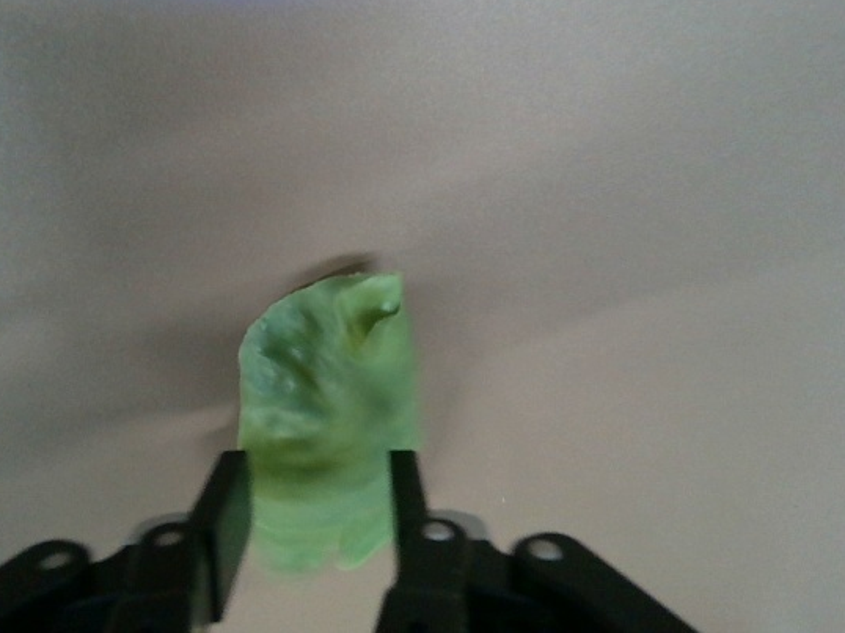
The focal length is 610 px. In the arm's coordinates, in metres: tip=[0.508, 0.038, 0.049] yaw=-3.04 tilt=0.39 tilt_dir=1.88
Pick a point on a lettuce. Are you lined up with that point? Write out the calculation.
Lettuce: pixel (330, 412)
Spot straight below the gripper: (318, 479)
Offset right in the picture ~ 0.005 m
Offset up in the picture ~ 0.017 m
Picture right, in the arm's axes = (cos(yaw), sin(yaw)) = (cos(-3.04), sin(-3.04)) = (-0.995, -0.101)
Picture up, in the arm's axes = (-sin(yaw), cos(yaw)) = (0.101, -0.995)
Move = offset right * picture right + offset up * picture up = 0.005 * (-0.995, -0.101) + 0.017 * (0.101, -0.995) = (-0.003, -0.017) m
Goal = tip + move = (0.508, 0.038) + (-0.003, -0.017) = (0.505, 0.021) m
Distance to move = sqrt((-0.003)**2 + (-0.017)**2) = 0.017 m
Lined up (within 0.02 m)? 0.017 < 0.02, so yes
